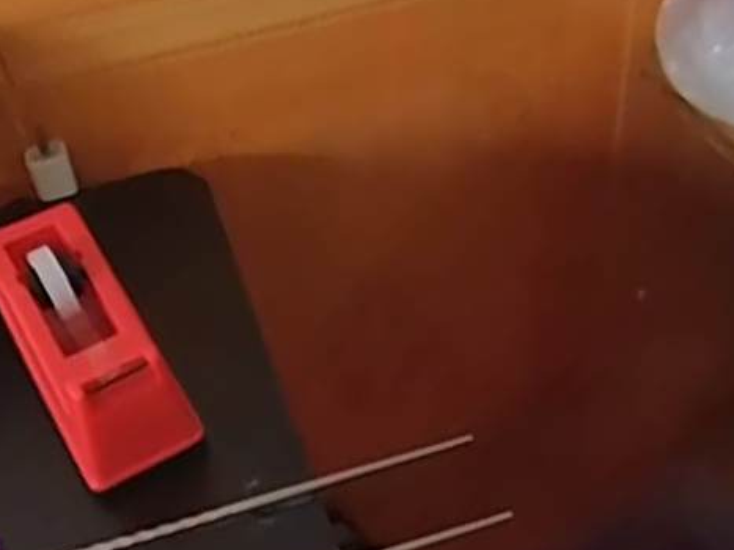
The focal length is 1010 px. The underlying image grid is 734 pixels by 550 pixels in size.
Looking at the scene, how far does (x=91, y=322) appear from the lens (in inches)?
19.99

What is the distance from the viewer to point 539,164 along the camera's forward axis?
0.86m

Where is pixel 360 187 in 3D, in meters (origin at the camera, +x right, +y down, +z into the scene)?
(-0.005, -0.072, 0.835)

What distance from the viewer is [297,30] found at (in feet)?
2.30

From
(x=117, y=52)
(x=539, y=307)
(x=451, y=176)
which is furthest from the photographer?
(x=539, y=307)

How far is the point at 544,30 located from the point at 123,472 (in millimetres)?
464

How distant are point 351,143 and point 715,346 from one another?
1.877 feet

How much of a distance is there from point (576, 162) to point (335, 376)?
0.28 meters

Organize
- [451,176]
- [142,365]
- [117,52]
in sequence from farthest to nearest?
[451,176] > [117,52] > [142,365]

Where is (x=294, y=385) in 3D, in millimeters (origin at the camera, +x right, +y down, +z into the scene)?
(-65, 99, 905)

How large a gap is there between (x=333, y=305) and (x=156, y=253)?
0.850 ft

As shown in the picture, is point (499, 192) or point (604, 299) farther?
point (604, 299)

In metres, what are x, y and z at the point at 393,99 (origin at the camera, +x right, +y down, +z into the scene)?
(0.020, -0.134, 0.782)

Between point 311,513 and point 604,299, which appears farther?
point 604,299

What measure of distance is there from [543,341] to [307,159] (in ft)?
1.08

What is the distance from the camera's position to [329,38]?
0.72 meters

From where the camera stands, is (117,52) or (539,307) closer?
(117,52)

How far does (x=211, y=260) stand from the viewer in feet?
2.08

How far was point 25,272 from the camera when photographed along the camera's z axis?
1.692 ft

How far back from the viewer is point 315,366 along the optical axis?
0.90m

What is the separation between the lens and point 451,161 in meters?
0.84

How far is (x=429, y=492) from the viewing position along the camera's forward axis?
1051 mm

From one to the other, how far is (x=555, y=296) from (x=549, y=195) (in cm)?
11.8
